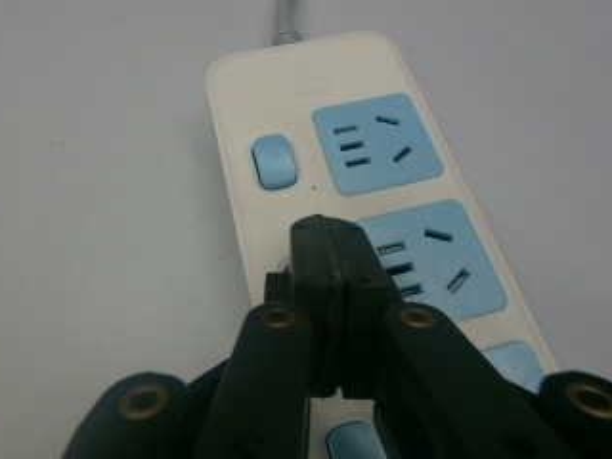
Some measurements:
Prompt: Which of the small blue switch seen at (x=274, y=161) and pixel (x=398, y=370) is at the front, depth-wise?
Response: Pixel (x=398, y=370)

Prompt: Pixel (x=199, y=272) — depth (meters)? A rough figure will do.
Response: 0.14 m

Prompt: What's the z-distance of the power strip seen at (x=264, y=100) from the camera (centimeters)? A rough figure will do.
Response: 14 cm

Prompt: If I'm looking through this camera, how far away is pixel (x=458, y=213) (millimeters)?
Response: 121 mm

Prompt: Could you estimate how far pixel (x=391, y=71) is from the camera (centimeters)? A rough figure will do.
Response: 15 cm

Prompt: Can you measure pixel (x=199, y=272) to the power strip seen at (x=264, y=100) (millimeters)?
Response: 63 mm

